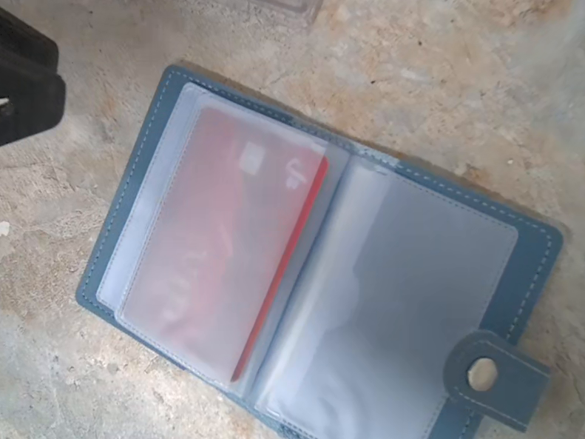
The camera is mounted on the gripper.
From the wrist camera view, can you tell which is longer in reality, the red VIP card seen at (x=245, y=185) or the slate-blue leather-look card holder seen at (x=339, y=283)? The slate-blue leather-look card holder
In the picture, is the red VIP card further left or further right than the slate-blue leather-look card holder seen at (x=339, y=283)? Left
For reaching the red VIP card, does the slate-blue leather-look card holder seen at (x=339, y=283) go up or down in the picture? Up
